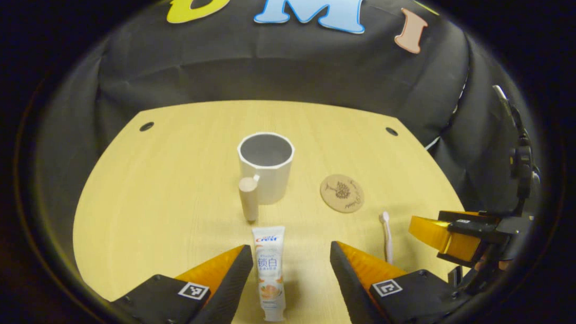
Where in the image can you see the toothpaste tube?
(270, 272)

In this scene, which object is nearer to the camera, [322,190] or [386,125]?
[322,190]

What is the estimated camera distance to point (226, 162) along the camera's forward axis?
13.93 inches

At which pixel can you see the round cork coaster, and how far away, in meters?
(343, 192), 0.329 meters

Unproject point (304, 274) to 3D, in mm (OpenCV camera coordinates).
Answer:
(25, 194, 202)

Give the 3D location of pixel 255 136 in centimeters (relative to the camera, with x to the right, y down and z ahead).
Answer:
(-5.5, -4.9, 27.2)

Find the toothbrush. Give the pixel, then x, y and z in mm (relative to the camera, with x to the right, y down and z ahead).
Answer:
(386, 238), at (193, 164, 251)

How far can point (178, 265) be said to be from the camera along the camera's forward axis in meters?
0.173

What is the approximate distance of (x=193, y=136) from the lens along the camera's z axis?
41.4 cm

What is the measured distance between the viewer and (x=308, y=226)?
0.879ft

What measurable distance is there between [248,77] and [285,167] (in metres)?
0.519

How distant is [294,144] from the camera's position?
0.430m

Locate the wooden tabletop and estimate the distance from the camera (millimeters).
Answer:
[163, 192], 270 millimeters

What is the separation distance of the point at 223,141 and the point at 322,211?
1.000 ft

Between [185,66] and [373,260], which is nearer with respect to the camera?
[373,260]

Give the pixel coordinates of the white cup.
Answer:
(265, 165)

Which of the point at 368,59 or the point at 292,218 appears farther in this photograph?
the point at 368,59

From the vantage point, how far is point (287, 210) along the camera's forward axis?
28.8 cm

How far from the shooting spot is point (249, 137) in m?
0.264

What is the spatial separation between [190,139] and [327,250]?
44.7 centimetres

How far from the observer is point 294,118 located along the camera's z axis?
1.742 feet

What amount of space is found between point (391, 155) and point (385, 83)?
38.0cm
